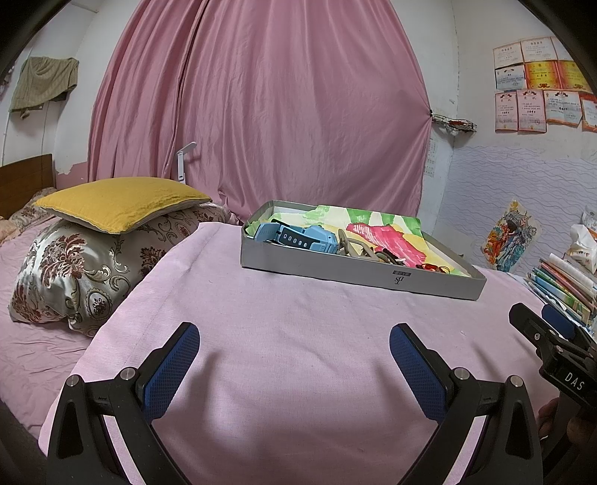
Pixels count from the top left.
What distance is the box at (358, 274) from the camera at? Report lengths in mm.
roughly 244 millimetres
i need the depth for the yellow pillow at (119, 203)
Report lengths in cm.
roughly 39.6 centimetres
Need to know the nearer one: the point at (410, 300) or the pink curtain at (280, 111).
the point at (410, 300)
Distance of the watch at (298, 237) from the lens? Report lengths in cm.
roughly 24.1 centimetres
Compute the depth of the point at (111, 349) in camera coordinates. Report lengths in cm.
roughly 10.9 centimetres
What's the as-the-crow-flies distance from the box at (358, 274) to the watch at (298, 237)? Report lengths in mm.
roughly 76 millimetres
